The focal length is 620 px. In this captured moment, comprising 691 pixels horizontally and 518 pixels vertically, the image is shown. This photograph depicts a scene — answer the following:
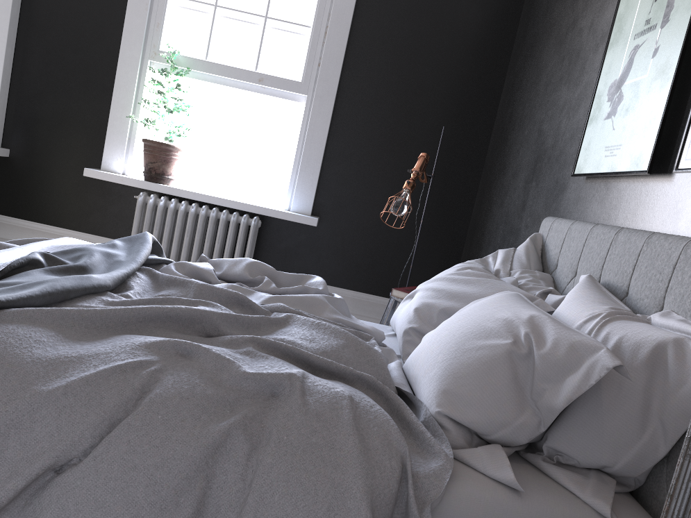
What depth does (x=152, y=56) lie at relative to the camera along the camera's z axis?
520 centimetres

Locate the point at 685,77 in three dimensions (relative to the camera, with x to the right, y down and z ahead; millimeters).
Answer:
(1284, -686, 2352)

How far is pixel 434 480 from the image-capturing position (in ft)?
4.88

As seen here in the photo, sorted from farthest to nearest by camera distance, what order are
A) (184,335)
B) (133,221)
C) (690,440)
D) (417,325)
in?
(133,221)
(417,325)
(184,335)
(690,440)

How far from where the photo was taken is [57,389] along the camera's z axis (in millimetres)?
1442

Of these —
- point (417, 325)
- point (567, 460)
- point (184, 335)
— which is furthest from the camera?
point (417, 325)

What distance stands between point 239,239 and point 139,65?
169 centimetres

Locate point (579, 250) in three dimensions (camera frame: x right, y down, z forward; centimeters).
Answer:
(96, -4, 255)

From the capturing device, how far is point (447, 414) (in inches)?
65.9

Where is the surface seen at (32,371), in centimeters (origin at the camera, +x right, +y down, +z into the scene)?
(-76, 27, 148)

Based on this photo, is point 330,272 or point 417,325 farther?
point 330,272

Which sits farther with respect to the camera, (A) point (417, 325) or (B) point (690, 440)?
(A) point (417, 325)

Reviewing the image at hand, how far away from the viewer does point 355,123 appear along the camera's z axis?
17.7 feet

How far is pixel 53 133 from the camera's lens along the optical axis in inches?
212

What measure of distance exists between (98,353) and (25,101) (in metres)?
4.60

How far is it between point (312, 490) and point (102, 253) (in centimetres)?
151

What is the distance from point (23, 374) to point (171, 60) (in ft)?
13.3

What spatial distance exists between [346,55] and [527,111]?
1.71 meters

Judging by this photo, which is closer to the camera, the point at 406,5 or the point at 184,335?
the point at 184,335

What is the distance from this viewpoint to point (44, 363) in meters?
1.51

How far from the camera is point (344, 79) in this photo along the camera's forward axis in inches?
210

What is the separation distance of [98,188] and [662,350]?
195 inches

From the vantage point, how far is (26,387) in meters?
1.44
